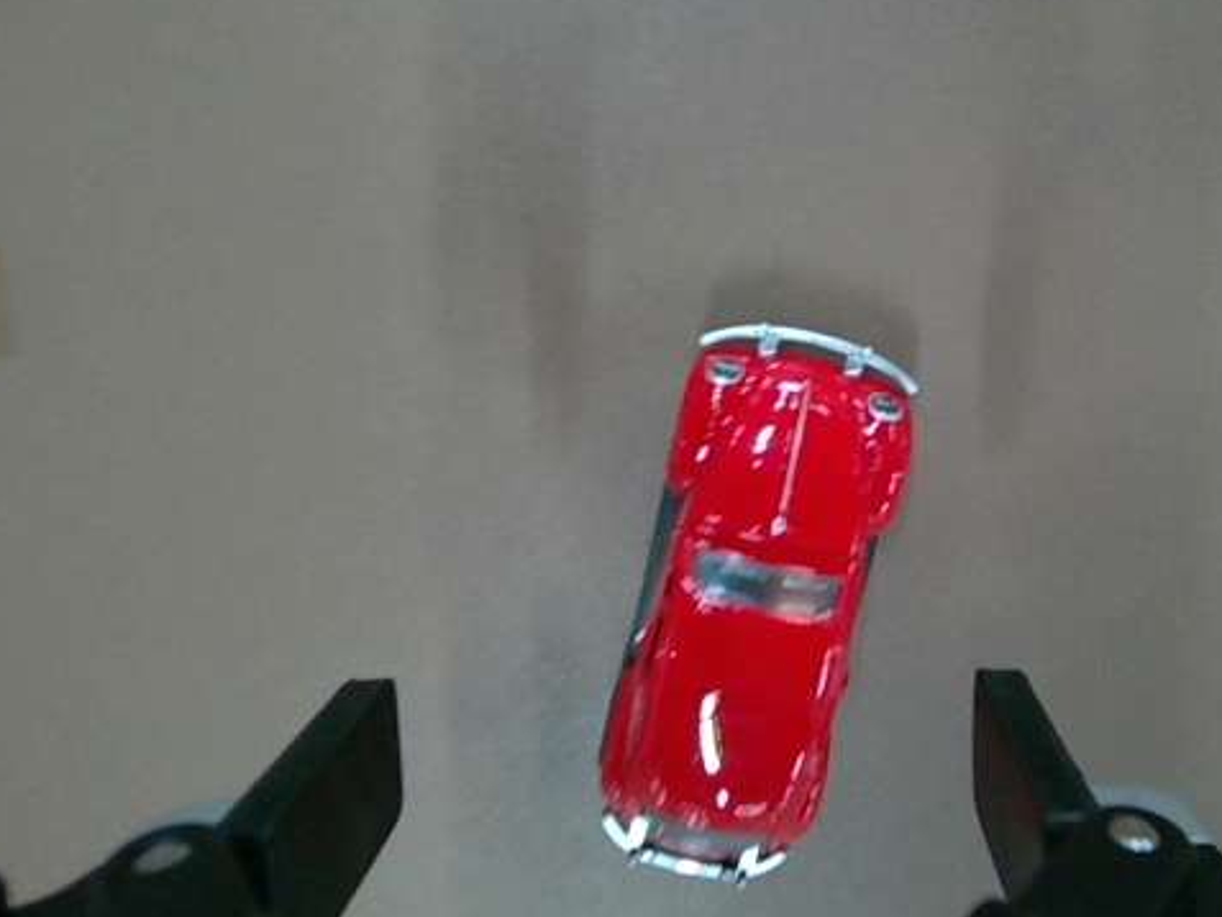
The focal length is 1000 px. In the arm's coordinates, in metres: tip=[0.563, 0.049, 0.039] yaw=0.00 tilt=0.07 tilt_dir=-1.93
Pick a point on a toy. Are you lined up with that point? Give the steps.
Toy: pixel (787, 464)
Where the gripper would land: (697, 661)
Gap right in the image ≈ 0.016 m
Gap up in the image ≈ 0.034 m
Image right, in the arm's axes = (cos(yaw), sin(yaw)) = (cos(0.00), sin(0.00)) = (1.000, 0.000)
Image up, in the arm's axes = (-sin(yaw), cos(yaw)) = (0.000, 1.000)
Move = gap right · image right + gap up · image up = 0.016 · (1.000, 0.000) + 0.034 · (0.000, 1.000) = (0.016, 0.034) m
New position = tip + move = (0.563, 0.049) + (0.016, 0.034) = (0.579, 0.083) m
Distance to move = √(0.016² + 0.034²) = 0.038 m
Lined up (within 0.02 m)? 0.038 ≥ 0.02, so no
